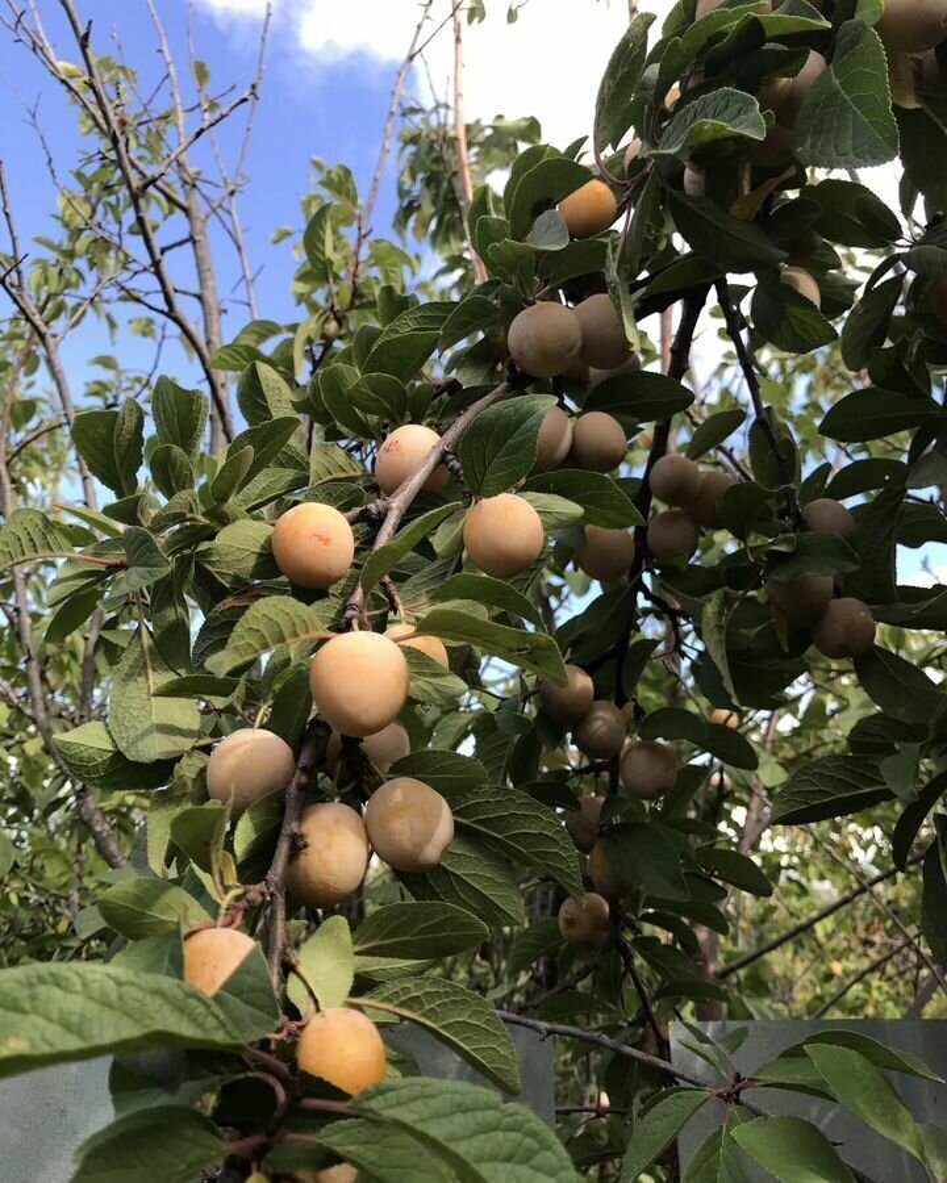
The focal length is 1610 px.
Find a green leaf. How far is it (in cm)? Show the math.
Location: (455, 1024)
Opposite edges: (389, 982), (518, 1067)
Apparent size = sqrt((518 - 389)^2 + (1067 - 982)^2) = 154 px
Actual size: about 4.4 cm
Depth = focal length * actual size / apparent size = 1610 * 4.4 / 154 = 46.0 cm
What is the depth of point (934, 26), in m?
0.62
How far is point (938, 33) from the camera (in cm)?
62.1
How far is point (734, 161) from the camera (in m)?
0.62
